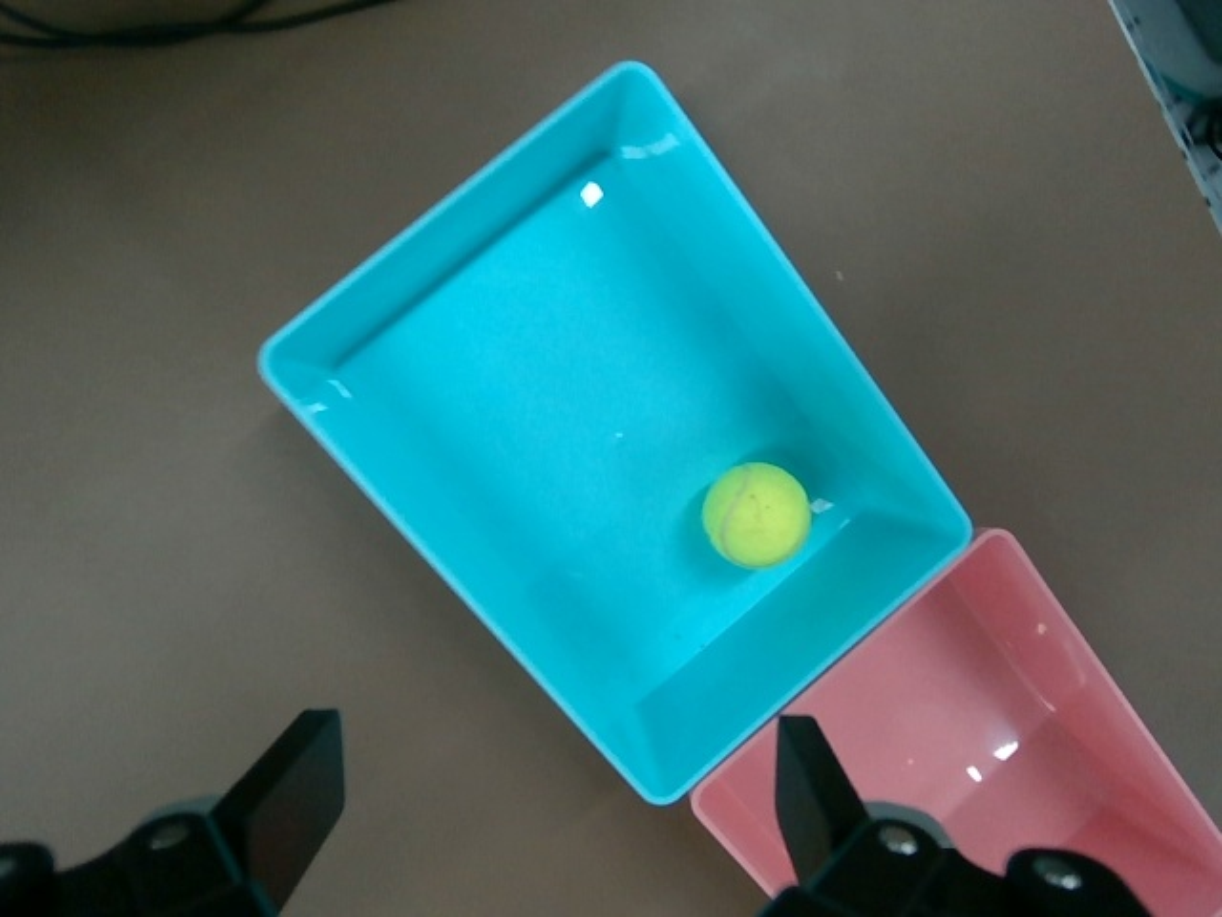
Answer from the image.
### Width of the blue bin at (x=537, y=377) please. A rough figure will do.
about 0.32 meters

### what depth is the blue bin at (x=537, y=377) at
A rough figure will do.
about 0.47 meters

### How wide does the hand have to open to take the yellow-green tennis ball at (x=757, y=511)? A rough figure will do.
about 0.06 meters

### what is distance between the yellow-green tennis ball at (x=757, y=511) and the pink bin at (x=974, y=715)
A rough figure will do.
about 0.27 meters

